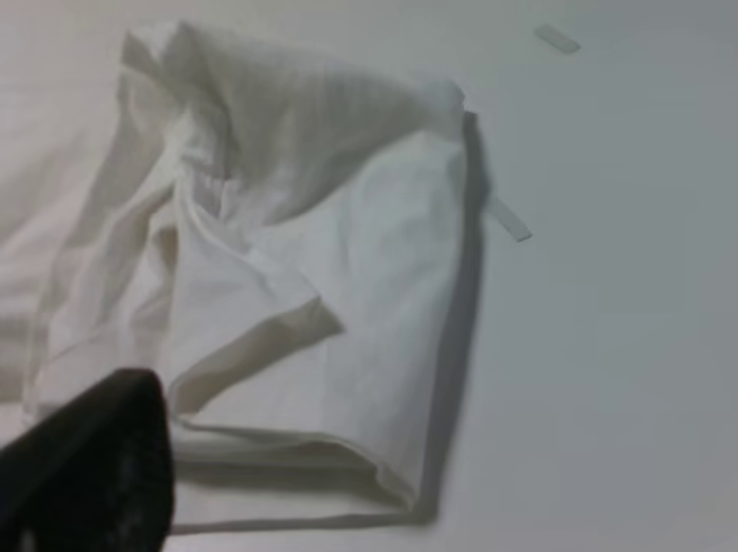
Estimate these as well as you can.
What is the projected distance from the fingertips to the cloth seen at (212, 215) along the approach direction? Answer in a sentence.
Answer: For the fingertips to be even with the cloth seen at (212, 215), the arm must advance 12.2 in.
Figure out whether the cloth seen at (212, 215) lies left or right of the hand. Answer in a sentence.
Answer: The side of the gripper that the cloth seen at (212, 215) is on is the left.
